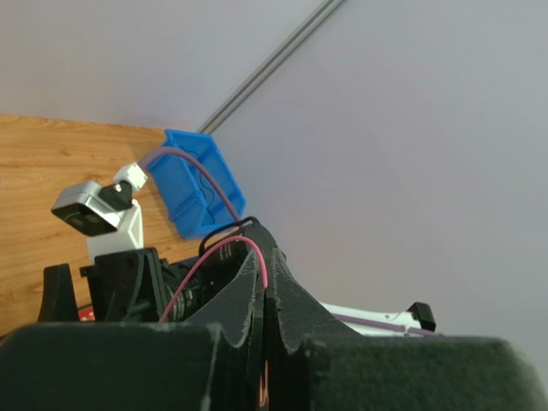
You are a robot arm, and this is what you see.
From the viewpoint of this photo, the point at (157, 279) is 0.27 meters away.
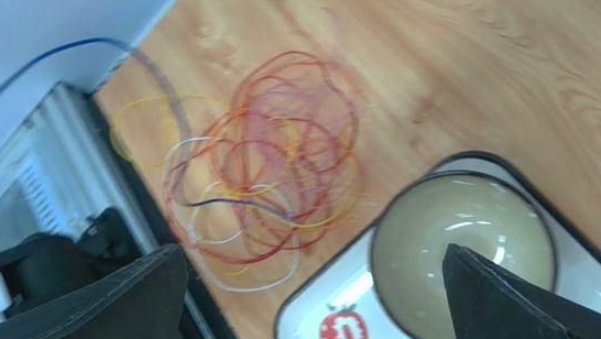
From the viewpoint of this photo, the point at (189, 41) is 0.57 meters away.
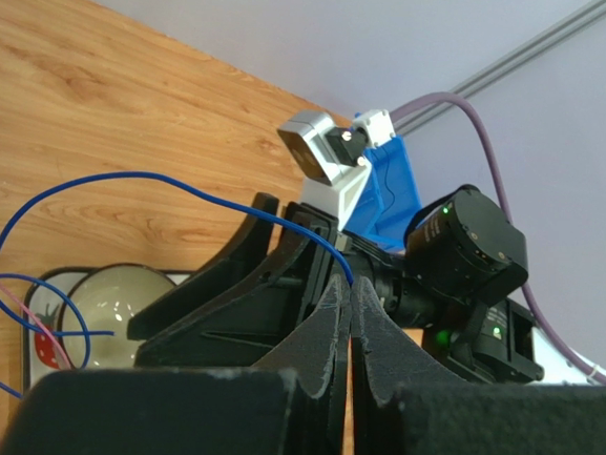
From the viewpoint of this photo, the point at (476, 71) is 0.97 meters away.
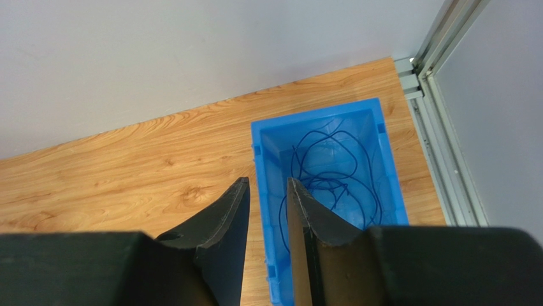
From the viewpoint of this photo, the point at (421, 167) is 0.39 meters away.
